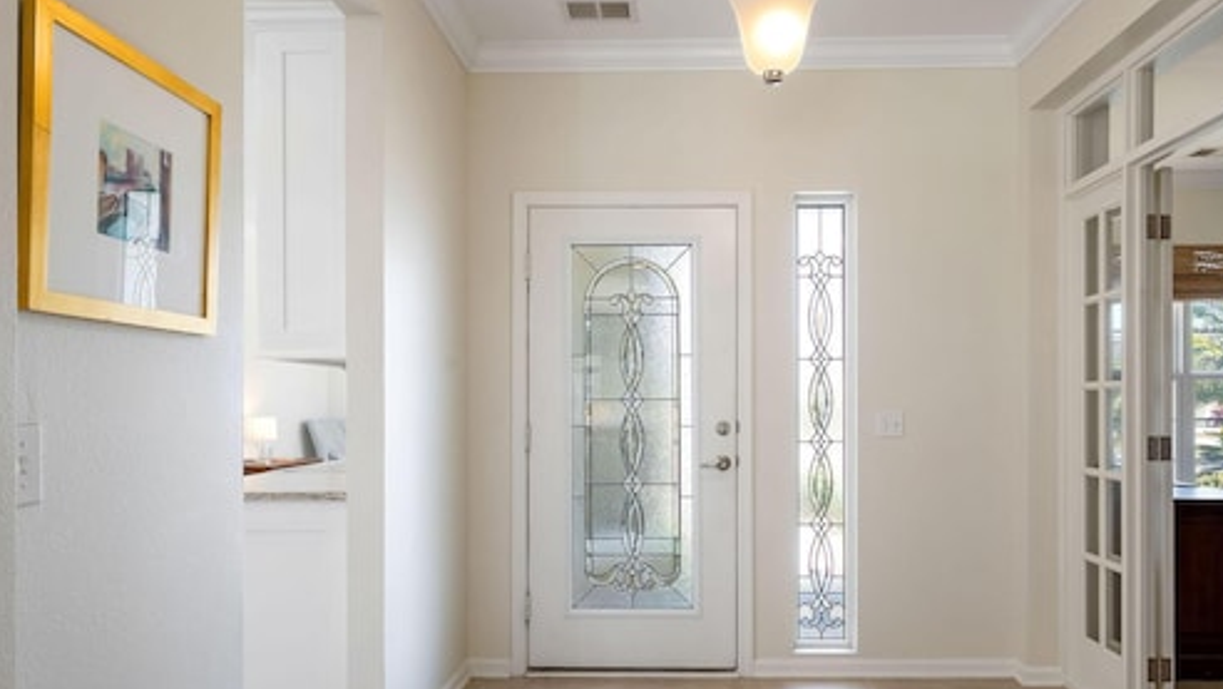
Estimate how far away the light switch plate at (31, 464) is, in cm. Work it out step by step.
Opposite edges: (29, 422), (29, 506)
Physical size ≈ 12.3 cm
Size in the image = 506 - 422 = 84 px
Focal length ≈ 870 px
Distance from the camera = focal length · physical size / size in the image = 870 · 12.3 / 84 = 127.4 cm
